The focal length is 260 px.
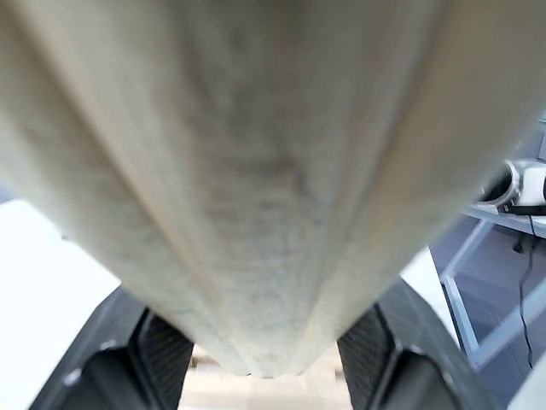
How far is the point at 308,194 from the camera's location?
1.56 inches

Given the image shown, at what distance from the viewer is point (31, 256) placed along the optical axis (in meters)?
0.326

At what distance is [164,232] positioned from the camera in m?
0.046

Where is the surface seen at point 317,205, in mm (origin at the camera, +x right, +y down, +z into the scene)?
(7, -2, 41)

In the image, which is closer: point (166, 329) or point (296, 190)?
point (296, 190)

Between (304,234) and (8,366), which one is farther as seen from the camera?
(8,366)

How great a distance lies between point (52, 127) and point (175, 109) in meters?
0.017

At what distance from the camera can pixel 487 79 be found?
0.032 metres

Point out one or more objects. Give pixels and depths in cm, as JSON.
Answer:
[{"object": "leg", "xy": [255, 171], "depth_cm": 3.7}]

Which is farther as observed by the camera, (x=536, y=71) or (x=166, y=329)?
(x=166, y=329)

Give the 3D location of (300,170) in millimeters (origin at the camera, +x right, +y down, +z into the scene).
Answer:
(4, -7, 37)

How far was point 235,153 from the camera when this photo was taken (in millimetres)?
35

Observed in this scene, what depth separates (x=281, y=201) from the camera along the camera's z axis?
0.131 feet

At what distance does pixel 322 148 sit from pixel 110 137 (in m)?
0.029

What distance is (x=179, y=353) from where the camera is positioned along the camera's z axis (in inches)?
2.77

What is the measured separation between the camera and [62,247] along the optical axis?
1.149 feet

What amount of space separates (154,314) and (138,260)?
0.018 metres
